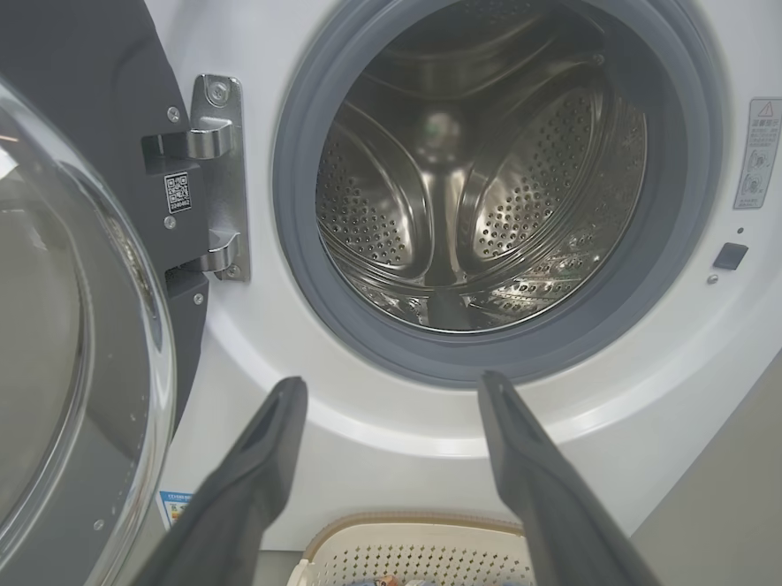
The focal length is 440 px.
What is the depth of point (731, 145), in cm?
30.0
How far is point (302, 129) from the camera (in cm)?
26.8
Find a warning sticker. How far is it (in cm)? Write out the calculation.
Position in the image: (763, 126)
Edges: (750, 208), (768, 98)
Apparent size = √((768 - 750)² + (208 - 98)²) = 111 px
Actual size ≈ 7.8 cm
Distance = focal length · actual size / apparent size = 440 · 7.8 / 111 = 30.9 cm
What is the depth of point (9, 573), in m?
0.209
